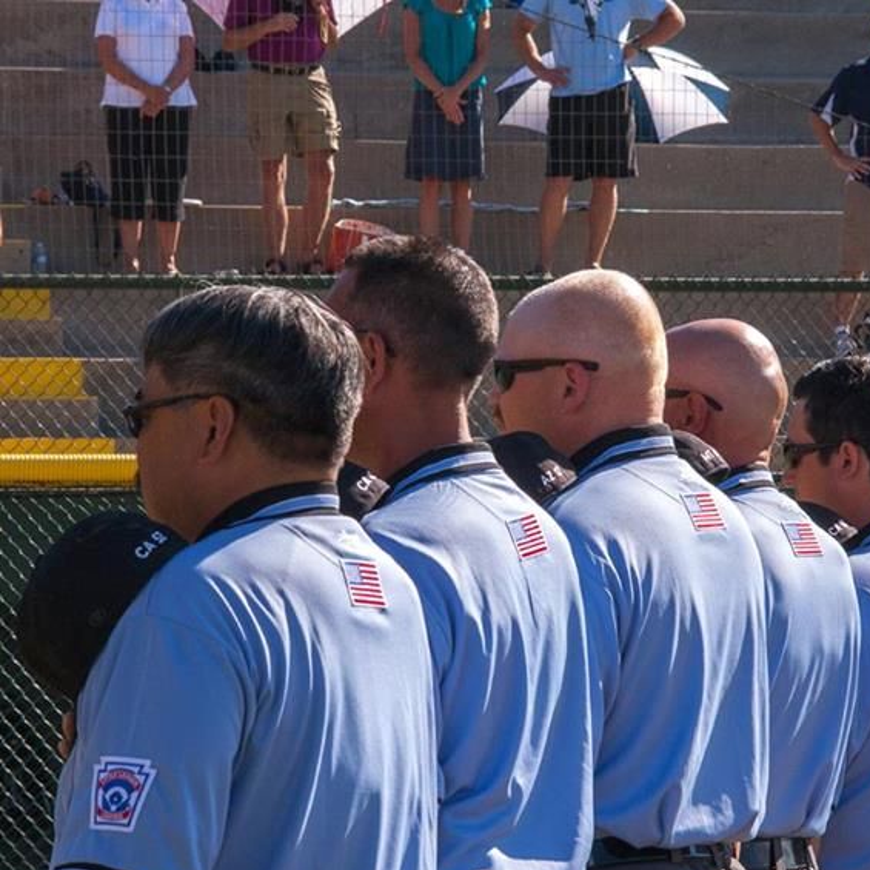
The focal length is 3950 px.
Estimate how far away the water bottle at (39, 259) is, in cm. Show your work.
Edges: (40, 241), (40, 273)
Real size: about 17.4 cm
Apparent size = 273 - 241 = 32 px
Depth = focal length * real size / apparent size = 3950 * 17.4 / 32 = 2147.8 cm
